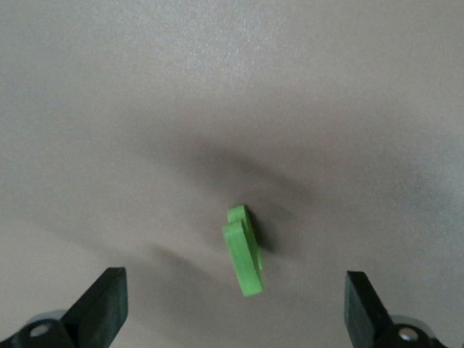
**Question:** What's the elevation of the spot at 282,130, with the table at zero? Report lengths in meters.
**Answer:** About 0.000 m.

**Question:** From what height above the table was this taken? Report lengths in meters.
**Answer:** About 0.167 m.

